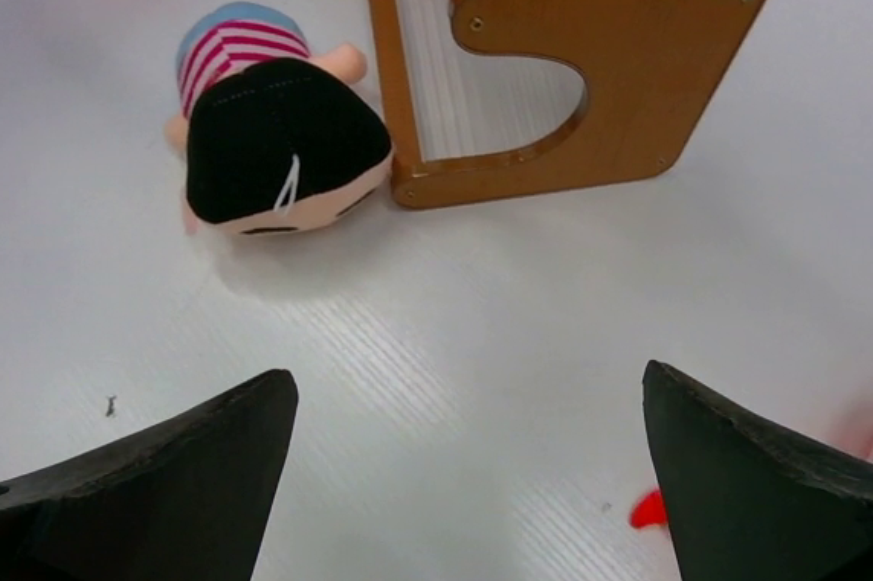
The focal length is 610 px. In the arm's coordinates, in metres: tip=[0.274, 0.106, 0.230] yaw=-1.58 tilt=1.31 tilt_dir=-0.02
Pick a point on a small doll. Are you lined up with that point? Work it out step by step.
Small doll: pixel (283, 148)
Where the gripper would land if lowered vertically: (462, 493)
Offset right in the image: about -0.096 m
Offset up in the image: about 0.159 m
Image right, in the arm's axes = (cos(yaw), sin(yaw)) = (cos(-1.58), sin(-1.58)) = (-0.009, -1.000)
Image up, in the arm's axes = (-sin(yaw), cos(yaw)) = (1.000, -0.009)
Move = offset right * image right + offset up * image up = -0.096 * (-0.009, -1.000) + 0.159 * (1.000, -0.009) = (0.160, 0.095) m
Target = tip + move = (0.274, 0.106) + (0.160, 0.095) = (0.434, 0.201) m
Distance to move = sqrt(0.160^2 + 0.095^2) = 0.186 m
Lined up (within 0.02 m)? 0.186 >= 0.02, so no
